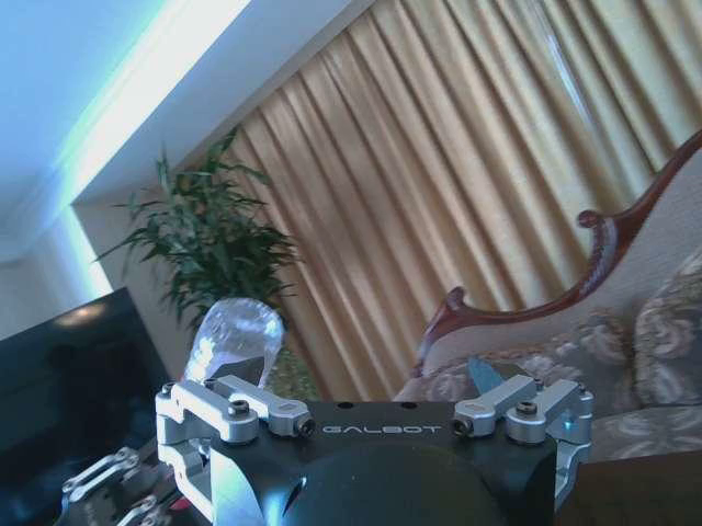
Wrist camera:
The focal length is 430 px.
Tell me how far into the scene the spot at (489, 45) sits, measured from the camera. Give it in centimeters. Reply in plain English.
Along the camera's viewing axis, the spot at (489, 45) is 199.8 centimeters out.
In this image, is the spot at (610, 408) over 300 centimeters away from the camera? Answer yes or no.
no
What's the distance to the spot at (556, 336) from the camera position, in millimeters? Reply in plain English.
Relative to the camera, the spot at (556, 336) sits at a depth of 1478 millimeters.
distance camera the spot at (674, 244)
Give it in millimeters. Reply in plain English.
The depth of the spot at (674, 244) is 1329 millimeters.
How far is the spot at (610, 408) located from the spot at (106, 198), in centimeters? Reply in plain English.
Straight-line distance, the spot at (610, 408) to the spot at (106, 198): 287.0 centimeters.
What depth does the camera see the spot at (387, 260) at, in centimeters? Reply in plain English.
In camera coordinates, the spot at (387, 260) has a depth of 251.6 centimeters.
